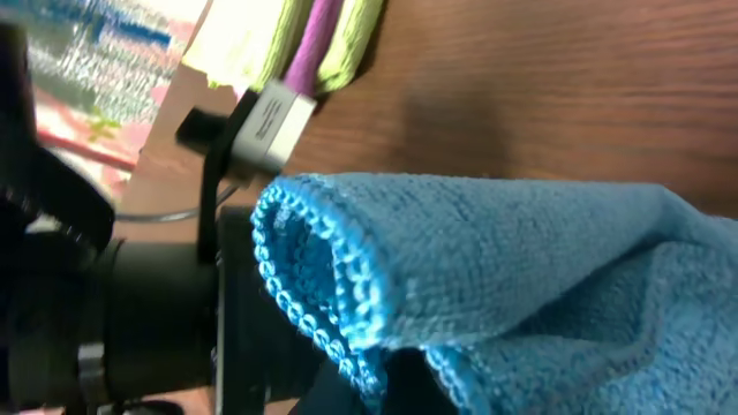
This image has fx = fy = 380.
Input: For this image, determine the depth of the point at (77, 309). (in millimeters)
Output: It's roughly 111 mm from the lens.
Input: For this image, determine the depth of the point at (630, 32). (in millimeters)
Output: It's roughly 172 mm from the lens.
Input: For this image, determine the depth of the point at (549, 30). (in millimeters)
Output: It's roughly 201 mm from the lens.
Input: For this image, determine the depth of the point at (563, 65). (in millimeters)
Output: It's roughly 189 mm from the lens.
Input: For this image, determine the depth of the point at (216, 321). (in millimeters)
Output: It's roughly 119 mm from the lens.
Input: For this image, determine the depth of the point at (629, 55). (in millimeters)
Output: It's roughly 169 mm from the lens.
